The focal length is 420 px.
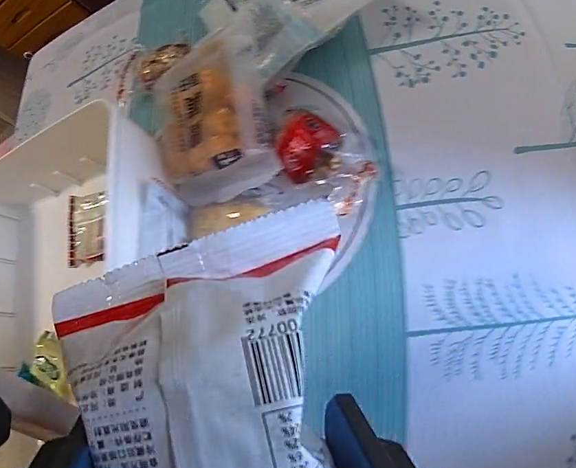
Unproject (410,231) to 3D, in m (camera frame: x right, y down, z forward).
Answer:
(0.078, -0.003, 0.263)

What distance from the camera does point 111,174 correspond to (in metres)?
0.247

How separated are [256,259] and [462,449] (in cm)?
20.1

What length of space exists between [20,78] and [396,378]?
61.58 inches

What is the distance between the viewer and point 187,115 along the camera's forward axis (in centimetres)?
27.9

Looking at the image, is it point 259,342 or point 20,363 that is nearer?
point 259,342

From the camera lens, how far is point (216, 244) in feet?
0.364

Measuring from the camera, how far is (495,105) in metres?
0.260

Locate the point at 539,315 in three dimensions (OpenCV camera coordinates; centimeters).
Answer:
(15.7, 4.3, 22.2)

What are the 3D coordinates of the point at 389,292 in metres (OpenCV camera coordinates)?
(0.064, 0.035, 0.259)

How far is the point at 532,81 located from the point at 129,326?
301 mm

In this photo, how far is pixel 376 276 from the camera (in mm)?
264

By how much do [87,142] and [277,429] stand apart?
12.19 inches

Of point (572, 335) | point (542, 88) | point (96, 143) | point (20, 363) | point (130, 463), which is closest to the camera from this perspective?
point (130, 463)

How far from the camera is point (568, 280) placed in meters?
0.220

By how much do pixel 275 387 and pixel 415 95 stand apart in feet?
0.846

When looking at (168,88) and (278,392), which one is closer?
(278,392)

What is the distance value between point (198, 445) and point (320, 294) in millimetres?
202

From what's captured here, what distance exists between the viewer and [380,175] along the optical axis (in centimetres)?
27.8

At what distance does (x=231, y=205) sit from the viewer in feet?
0.912

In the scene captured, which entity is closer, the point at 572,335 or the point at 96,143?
the point at 572,335

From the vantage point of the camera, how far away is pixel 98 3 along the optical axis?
3.628ft

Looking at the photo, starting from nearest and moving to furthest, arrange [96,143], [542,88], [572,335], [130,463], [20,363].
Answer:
[130,463] → [572,335] → [542,88] → [96,143] → [20,363]
